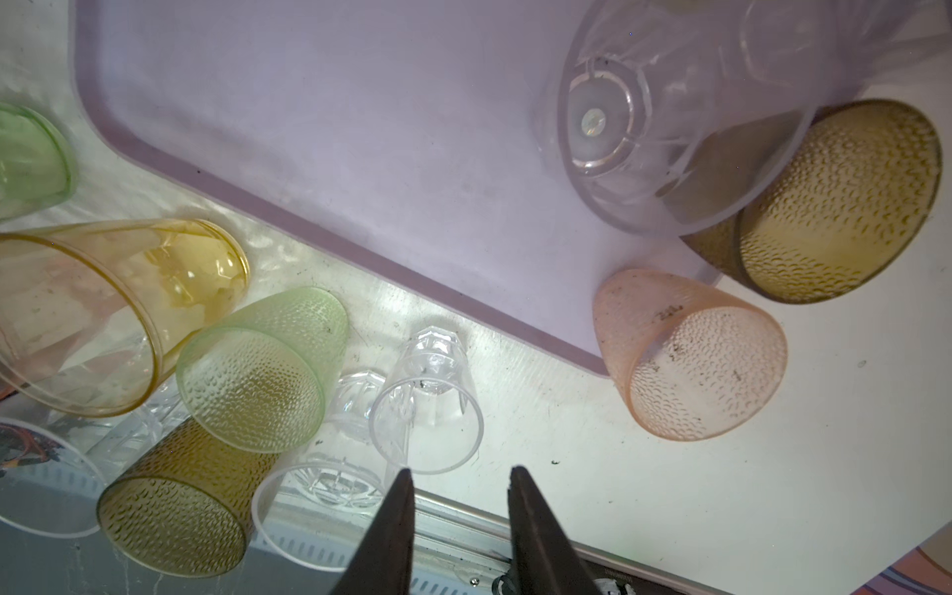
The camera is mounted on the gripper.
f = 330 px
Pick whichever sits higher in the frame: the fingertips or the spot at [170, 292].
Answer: In the frame, the spot at [170, 292] appears higher than the fingertips.
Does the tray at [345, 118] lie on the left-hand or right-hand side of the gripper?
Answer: That's left.
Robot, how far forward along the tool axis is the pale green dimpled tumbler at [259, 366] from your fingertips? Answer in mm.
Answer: 73 mm.
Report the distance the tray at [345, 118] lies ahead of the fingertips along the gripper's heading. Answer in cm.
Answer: Something like 15.0 cm.
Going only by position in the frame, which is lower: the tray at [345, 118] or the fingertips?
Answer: In the frame, the fingertips appear lower than the tray at [345, 118].
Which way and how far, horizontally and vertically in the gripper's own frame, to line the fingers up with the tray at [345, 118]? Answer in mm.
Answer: Shift 68 mm to the left and 88 mm up.
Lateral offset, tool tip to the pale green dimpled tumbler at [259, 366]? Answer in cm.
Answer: 10.4 cm to the left, more or less.
